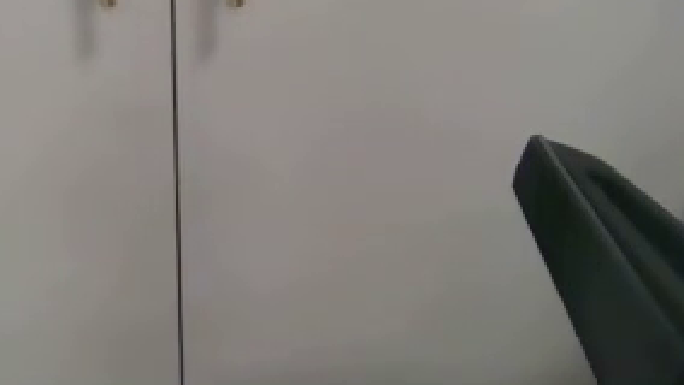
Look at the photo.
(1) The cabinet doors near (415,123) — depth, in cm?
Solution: About 56.4 cm from the camera.
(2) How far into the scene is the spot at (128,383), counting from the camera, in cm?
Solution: Somewhere near 66.9 cm.
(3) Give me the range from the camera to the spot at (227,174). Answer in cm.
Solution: The depth is 56.3 cm.
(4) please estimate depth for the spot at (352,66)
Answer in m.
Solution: Approximately 0.531 m.
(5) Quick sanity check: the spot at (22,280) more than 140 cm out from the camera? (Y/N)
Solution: N
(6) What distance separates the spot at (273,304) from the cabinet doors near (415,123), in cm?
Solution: Approximately 18.8 cm.
